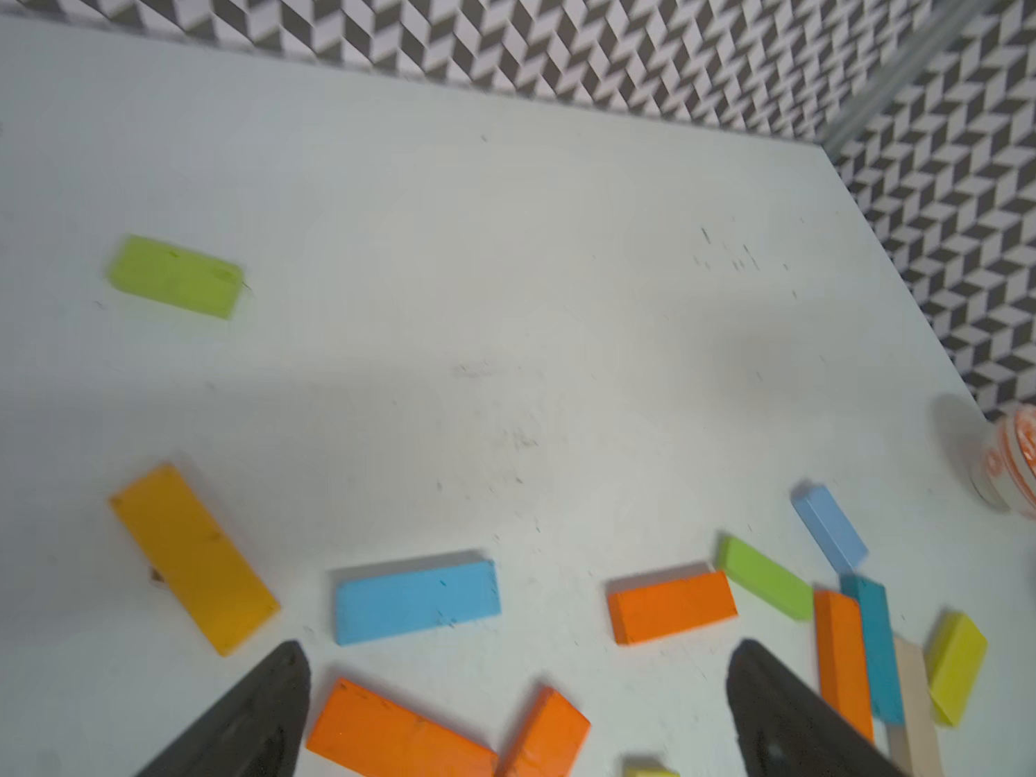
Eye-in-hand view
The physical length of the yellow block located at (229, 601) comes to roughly 92 mm.
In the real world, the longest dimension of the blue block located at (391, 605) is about 87 mm.
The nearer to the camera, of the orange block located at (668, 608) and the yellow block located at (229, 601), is the yellow block.
